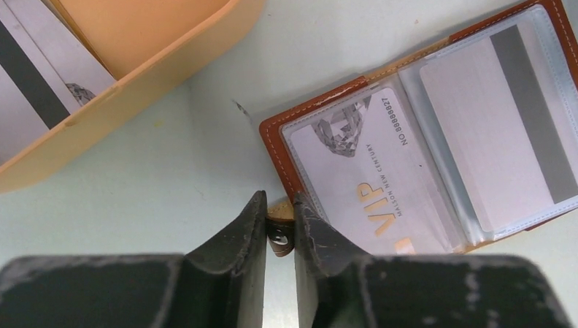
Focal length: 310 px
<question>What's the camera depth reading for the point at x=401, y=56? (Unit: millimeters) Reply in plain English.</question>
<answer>Seen from the camera, the point at x=401, y=56 lies at a depth of 155 millimeters.</answer>
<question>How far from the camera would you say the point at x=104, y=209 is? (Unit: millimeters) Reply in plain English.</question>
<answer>The z-distance from the camera to the point at x=104, y=209 is 160 millimeters.</answer>
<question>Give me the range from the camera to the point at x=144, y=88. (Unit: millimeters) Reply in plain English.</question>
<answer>The point at x=144, y=88 lies at roughly 127 millimeters from the camera.</answer>
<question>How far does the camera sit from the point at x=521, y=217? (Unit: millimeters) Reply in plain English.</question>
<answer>The point at x=521, y=217 appears at a camera distance of 152 millimeters.</answer>
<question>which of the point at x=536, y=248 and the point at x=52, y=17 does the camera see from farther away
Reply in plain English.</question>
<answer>Depth comparison of the point at x=536, y=248 and the point at x=52, y=17: the farther is the point at x=536, y=248.</answer>
